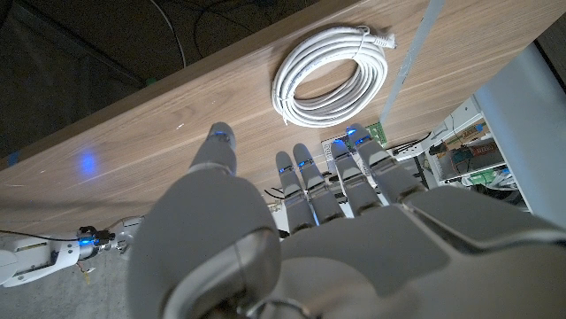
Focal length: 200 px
Input: What is the depth value of the point at (384, 112)?
(A) 1942 mm (B) 4028 mm (C) 451 mm (D) 936 mm
Output: (C)
Input: How far away does the point at (484, 120) sit from the point where this was shot?
(A) 1398 mm (B) 2241 mm
Output: (A)
Input: does the camera sit more than 380 mm from the point at (257, 92)
(A) Yes (B) No
Output: (B)
Input: From the camera, how far is the point at (63, 170)?
(A) 172 mm (B) 363 mm (C) 250 mm (D) 528 mm
Output: (B)
Input: Estimate how far from the lens the point at (217, 42) is.
(A) 575 mm (B) 1137 mm (C) 2247 mm
Output: (B)
Input: Need depth of the point at (414, 161) from the camera.
(A) 2313 mm (B) 1519 mm (C) 998 mm (D) 655 mm
Output: (A)
Input: What is the Euclidean distance between the point at (484, 120) and the point at (414, 161)?
(A) 603 mm (B) 952 mm
Output: (B)
